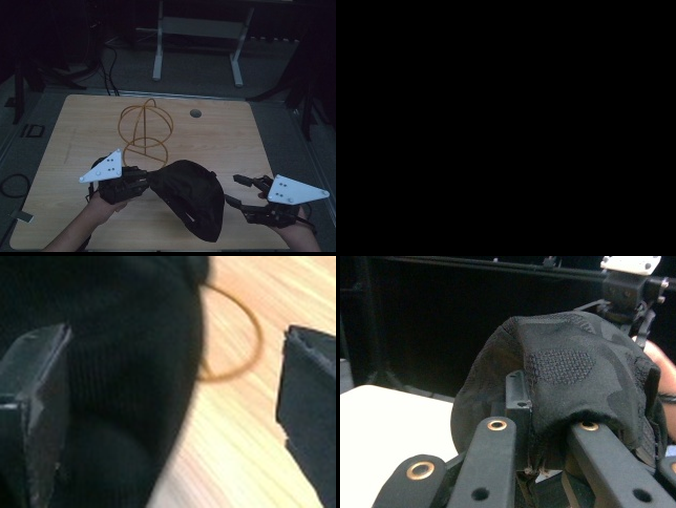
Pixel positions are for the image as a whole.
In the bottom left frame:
- What's the distance between pixel [302, 371] and pixel [322, 304]?
(A) 48.4 centimetres
(B) 23.9 centimetres
(C) 98.4 centimetres
(D) 199.8 centimetres
- (A)
- Please estimate how far pixel [248, 412] lies from pixel [37, 442].
(A) 34.9 centimetres
(B) 16.8 centimetres
- (A)
- As seen in the photo, which lies farther from the camera: pixel [37, 442] or pixel [212, 457]?
(A) pixel [37, 442]
(B) pixel [212, 457]
- (B)
- Nearer to camera: pixel [302, 371], or pixel [212, 338]?
(A) pixel [302, 371]
(B) pixel [212, 338]
- (A)
- How far from pixel [268, 302] is pixel [212, 457]?
(A) 80.9 centimetres
(B) 23.1 centimetres
(C) 12.4 centimetres
(D) 43.3 centimetres
- (B)
- Quick one: depth of pixel [268, 302]?
(A) 29.2 centimetres
(B) 53.4 centimetres
- (B)
